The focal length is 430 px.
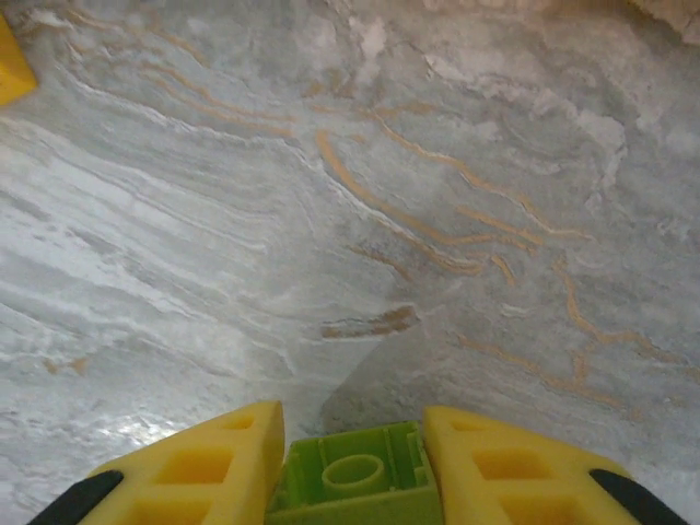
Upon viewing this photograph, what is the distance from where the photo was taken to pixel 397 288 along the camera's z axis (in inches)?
4.21

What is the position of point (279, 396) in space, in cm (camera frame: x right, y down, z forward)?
(-1.8, 3.4, 10.9)

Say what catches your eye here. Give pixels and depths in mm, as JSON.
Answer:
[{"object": "small lime green brick", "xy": [356, 487], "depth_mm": 81}]

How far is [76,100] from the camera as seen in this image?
0.111m

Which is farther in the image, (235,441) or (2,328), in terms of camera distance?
(2,328)

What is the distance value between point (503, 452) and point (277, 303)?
2.45 inches

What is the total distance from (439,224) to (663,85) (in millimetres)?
64

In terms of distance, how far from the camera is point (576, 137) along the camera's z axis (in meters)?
0.104

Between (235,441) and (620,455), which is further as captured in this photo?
(620,455)

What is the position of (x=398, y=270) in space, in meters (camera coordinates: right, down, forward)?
(0.012, 0.002, 0.107)

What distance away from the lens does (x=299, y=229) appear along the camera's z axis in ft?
0.354

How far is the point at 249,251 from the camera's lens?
0.109 m

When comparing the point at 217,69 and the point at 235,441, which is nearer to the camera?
the point at 235,441

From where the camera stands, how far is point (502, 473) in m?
0.072

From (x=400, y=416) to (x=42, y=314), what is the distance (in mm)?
98

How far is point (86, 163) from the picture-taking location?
4.36 inches

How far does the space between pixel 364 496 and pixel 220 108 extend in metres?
0.095

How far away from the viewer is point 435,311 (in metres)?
0.106
